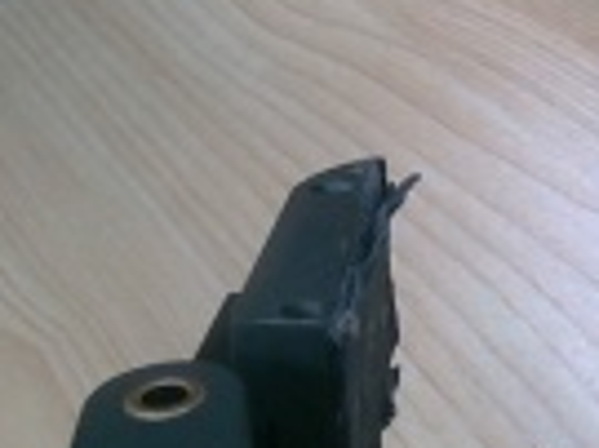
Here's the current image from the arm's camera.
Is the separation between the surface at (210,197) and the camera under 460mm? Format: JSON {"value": true}
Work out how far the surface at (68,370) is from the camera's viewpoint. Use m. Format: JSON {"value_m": 0.245}
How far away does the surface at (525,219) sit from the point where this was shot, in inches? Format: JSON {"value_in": 8.2}
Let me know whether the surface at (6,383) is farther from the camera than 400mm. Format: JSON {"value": false}
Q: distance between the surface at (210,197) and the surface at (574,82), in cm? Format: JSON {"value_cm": 9.6}
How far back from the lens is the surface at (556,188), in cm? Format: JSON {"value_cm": 20.8}
